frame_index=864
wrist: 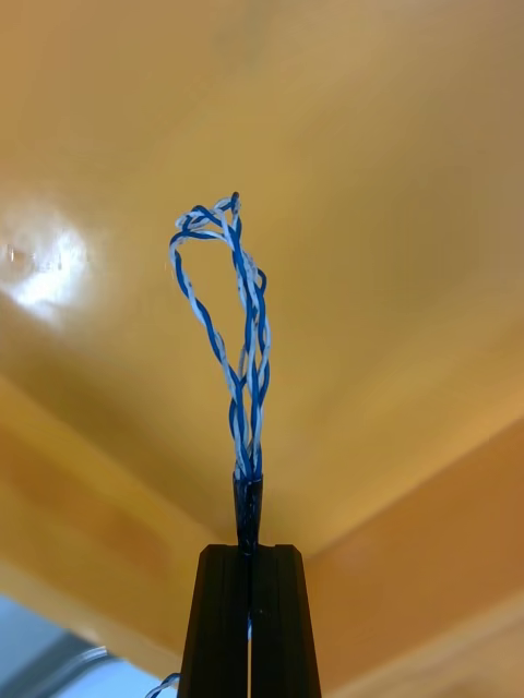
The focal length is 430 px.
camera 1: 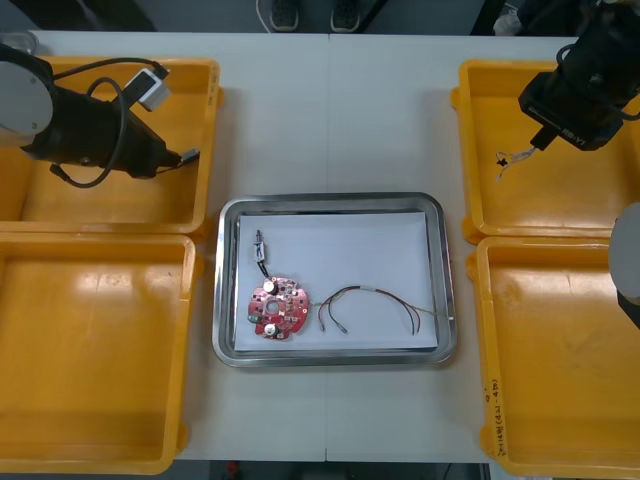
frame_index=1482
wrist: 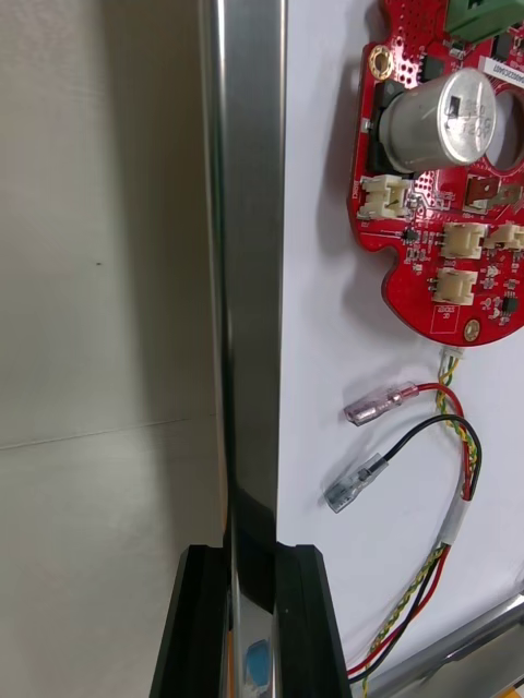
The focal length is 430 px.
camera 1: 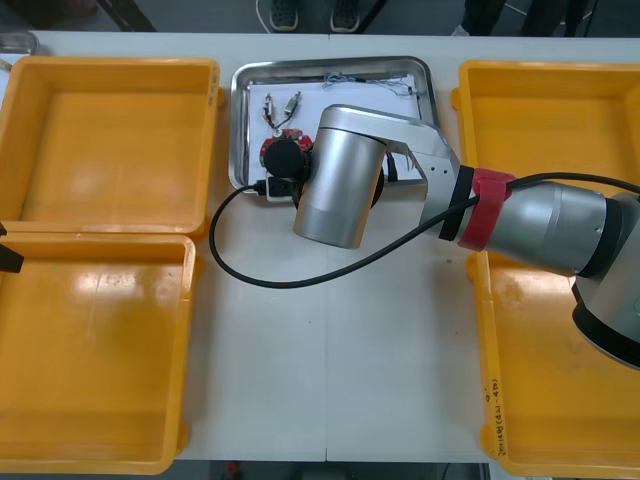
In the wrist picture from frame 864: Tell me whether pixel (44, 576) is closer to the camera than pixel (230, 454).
Yes.
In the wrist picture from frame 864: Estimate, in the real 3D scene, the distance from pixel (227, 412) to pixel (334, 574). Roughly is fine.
111 millimetres.
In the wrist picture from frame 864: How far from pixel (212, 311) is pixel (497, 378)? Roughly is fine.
133 millimetres.
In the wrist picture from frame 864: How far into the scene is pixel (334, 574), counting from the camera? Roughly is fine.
227 millimetres.
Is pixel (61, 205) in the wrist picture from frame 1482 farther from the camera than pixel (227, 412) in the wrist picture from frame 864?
No.
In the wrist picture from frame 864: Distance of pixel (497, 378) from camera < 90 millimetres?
No.
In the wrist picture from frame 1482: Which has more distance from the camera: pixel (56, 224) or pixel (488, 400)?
Pixel (488, 400).
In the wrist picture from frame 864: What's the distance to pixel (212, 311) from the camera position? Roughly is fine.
177 millimetres.
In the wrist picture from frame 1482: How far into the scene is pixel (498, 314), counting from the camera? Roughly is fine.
142 millimetres.
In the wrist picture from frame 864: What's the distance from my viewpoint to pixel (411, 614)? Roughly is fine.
188 millimetres.
